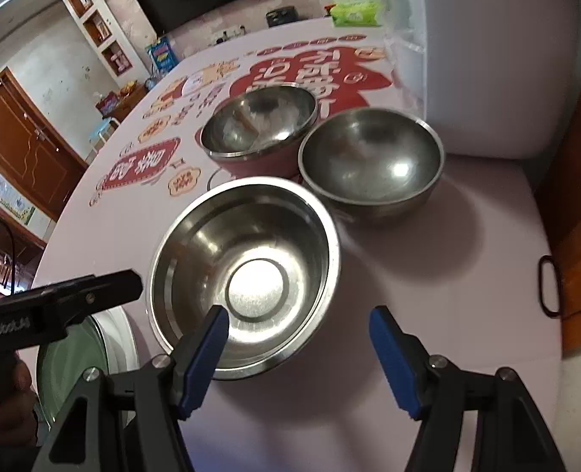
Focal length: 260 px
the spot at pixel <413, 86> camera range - 17.1 cm
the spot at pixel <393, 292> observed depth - 17.6 cm
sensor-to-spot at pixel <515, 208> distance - 17.2 cm
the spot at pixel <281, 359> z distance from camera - 12.9 cm
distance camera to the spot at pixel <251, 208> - 21.0 cm
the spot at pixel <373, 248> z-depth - 19.9 cm
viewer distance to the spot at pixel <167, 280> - 19.6 cm
